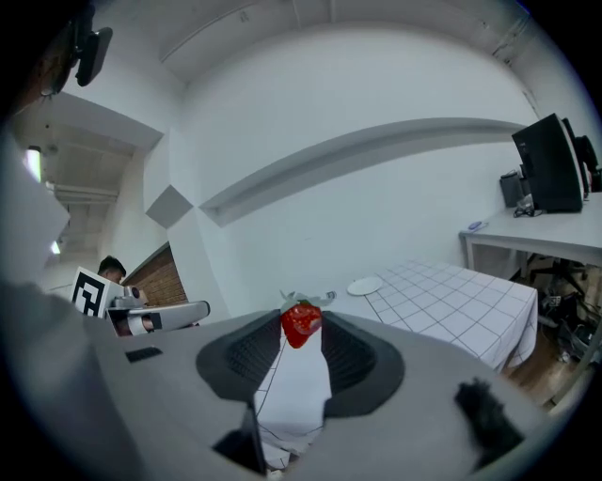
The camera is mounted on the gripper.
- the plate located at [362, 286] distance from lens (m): 0.578
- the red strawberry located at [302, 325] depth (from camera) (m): 0.101
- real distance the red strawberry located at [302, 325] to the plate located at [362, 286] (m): 0.561
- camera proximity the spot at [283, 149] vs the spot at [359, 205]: spot at [283, 149]
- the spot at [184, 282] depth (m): 0.827
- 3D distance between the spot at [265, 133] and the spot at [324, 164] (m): 0.375
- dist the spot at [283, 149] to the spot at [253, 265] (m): 0.714
